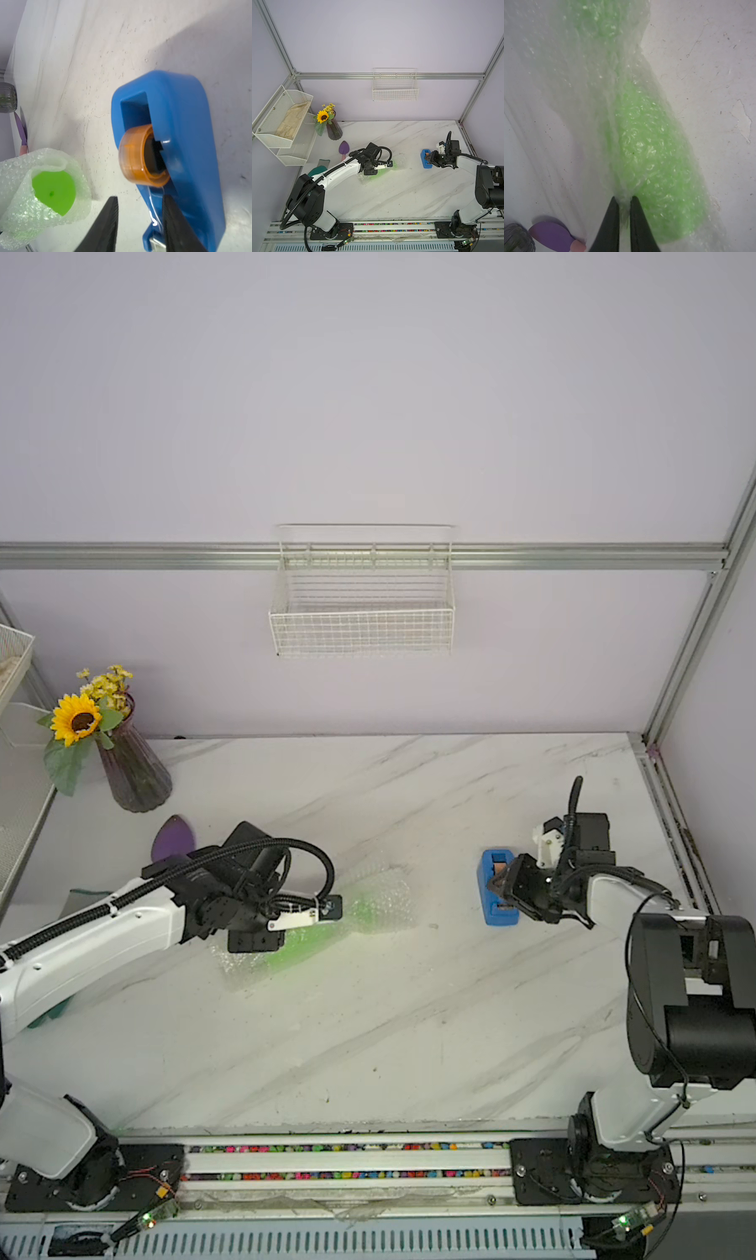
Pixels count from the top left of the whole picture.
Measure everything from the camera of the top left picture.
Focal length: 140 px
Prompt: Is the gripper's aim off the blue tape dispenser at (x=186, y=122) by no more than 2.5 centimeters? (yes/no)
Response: no

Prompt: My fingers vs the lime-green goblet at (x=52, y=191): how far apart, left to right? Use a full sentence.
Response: The arm's lateral step to align the jaws with the lime-green goblet at (x=52, y=191) is 12.3 centimeters left.

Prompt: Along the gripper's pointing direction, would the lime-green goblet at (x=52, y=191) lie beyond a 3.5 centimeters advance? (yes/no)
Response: yes

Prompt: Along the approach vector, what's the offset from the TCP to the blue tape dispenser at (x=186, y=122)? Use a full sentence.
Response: Only counting the approach direction, the blue tape dispenser at (x=186, y=122) is forward of the fingertip plane by 0.9 centimeters.

